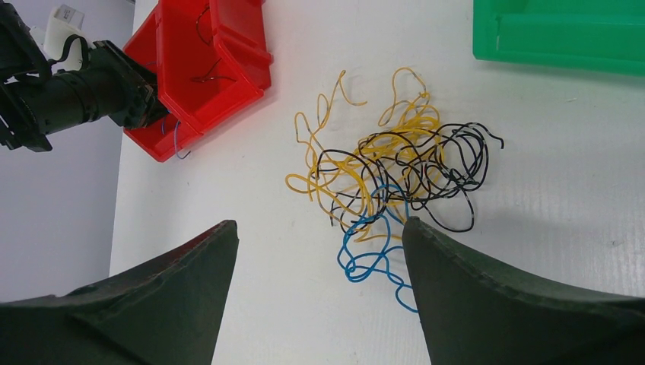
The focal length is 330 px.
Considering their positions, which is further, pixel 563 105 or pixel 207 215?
pixel 207 215

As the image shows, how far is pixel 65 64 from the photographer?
1.291ft

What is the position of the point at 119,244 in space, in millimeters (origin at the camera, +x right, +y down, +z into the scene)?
(-405, 117, 646)

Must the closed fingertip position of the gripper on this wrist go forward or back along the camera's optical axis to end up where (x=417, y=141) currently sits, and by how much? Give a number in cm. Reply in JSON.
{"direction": "forward", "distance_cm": 11.6}

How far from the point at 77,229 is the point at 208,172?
16.65 inches

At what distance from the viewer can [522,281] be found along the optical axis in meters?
0.075

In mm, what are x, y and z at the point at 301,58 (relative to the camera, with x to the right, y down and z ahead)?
(-24, -140, 361)

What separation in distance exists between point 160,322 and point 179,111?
0.373 m

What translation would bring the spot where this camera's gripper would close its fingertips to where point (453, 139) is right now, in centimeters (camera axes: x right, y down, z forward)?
(9.9, -5.2, 9.7)

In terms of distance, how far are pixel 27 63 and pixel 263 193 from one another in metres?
0.261

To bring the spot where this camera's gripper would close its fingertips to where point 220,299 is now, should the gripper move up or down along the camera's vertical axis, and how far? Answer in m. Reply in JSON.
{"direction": "down", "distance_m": 0.025}

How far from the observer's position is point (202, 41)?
0.453 m

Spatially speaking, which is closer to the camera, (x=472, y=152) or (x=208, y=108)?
(x=472, y=152)

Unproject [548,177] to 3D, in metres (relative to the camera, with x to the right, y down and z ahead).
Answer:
(0.143, -0.005, 0.208)

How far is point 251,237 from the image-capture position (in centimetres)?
38.7

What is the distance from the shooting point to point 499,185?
22.5 cm

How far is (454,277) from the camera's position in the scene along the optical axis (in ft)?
0.302

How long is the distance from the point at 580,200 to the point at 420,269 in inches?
5.55

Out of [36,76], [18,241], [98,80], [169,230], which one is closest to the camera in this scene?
[36,76]

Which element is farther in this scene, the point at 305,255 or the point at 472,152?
the point at 305,255

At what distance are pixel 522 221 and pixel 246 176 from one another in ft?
0.975

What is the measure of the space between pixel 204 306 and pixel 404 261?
191mm

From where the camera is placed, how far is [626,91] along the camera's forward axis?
188mm

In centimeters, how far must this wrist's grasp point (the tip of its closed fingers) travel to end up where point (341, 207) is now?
16.0

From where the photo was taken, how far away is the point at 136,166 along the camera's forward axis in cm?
62.4

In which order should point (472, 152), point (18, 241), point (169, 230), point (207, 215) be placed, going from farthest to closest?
1. point (18, 241)
2. point (169, 230)
3. point (207, 215)
4. point (472, 152)

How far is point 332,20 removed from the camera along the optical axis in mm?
339
